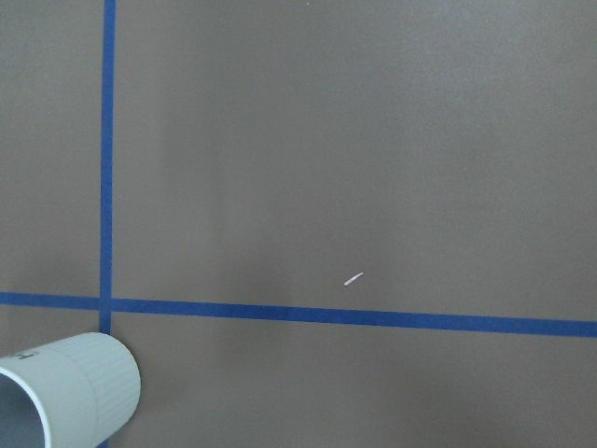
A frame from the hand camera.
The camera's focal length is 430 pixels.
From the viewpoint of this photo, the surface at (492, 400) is 0.28 metres away.
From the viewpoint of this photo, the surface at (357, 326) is 0.30 metres away.
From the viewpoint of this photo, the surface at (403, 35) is 0.29 metres away.
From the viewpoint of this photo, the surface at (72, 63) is 0.34 metres away.
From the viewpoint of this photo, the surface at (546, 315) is 0.27 metres away.
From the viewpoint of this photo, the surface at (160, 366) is 0.32 metres away.
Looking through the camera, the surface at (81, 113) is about 0.34 metres away.
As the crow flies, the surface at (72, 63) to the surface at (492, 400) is 0.39 metres.
